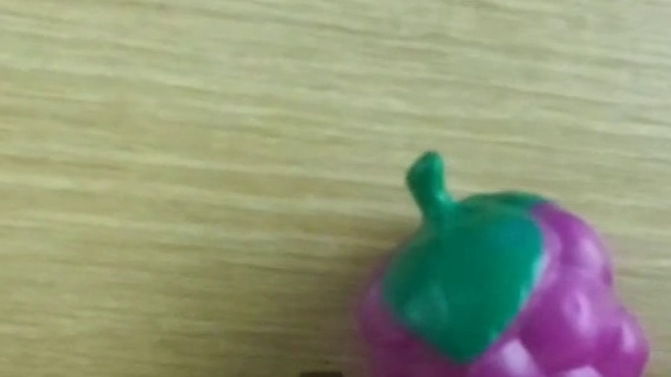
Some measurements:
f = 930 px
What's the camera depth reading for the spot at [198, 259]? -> 0.174 m
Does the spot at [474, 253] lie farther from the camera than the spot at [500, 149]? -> no
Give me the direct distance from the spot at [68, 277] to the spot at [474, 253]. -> 0.077 m
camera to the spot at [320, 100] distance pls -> 0.176 m
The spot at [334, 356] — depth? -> 0.175 m
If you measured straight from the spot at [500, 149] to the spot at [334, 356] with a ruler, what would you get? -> 0.051 m
